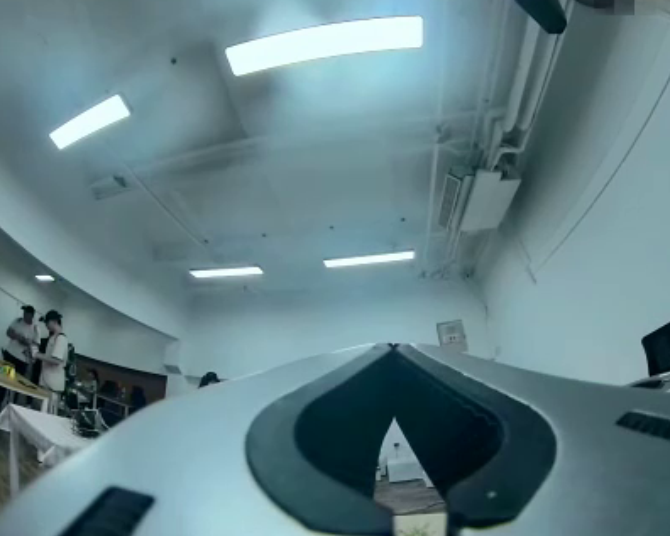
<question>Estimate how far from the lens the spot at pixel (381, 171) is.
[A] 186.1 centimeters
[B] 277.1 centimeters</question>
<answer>B</answer>
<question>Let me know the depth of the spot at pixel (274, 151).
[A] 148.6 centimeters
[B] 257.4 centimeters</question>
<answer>B</answer>
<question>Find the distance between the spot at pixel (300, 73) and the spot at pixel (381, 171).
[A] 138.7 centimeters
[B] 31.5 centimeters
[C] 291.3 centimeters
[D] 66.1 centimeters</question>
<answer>A</answer>
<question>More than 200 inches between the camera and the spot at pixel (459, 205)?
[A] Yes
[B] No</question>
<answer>B</answer>
